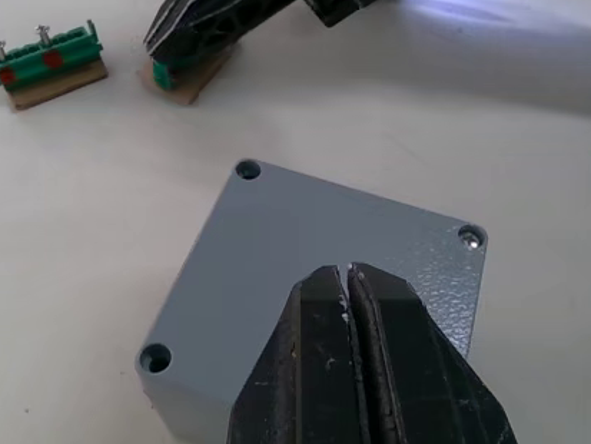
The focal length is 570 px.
Next: the spot at pixel <188, 58> or the spot at pixel <451, 241>, which is closer to the camera? Answer: spot at pixel <451, 241>
camera to the spot at pixel <514, 33> distance pls
Give it in millimetres. Just the number. Answer: 310
Which of the spot at pixel <158, 59> or the spot at pixel <173, 391> is the shorter distance from the camera? Answer: spot at pixel <173, 391>
Give me the depth of the spot at pixel <100, 119>. Give it in millimetres. Just the number. Answer: 253
